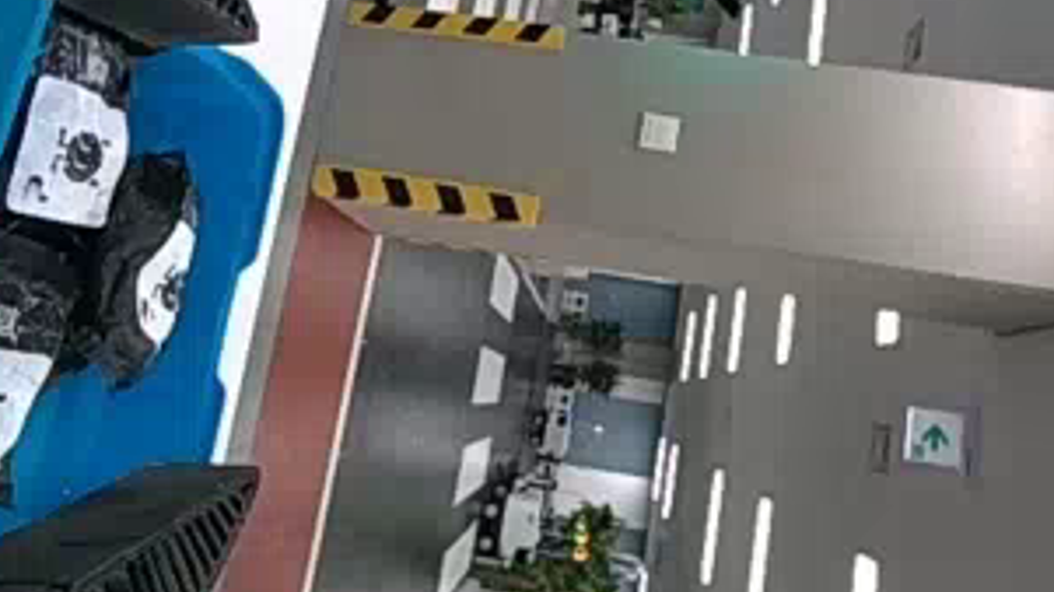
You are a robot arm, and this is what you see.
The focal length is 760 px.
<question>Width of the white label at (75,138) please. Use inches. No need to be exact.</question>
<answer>Close to 2 in.</answer>
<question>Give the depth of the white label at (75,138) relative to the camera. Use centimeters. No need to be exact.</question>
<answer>Roughly 37 cm.</answer>
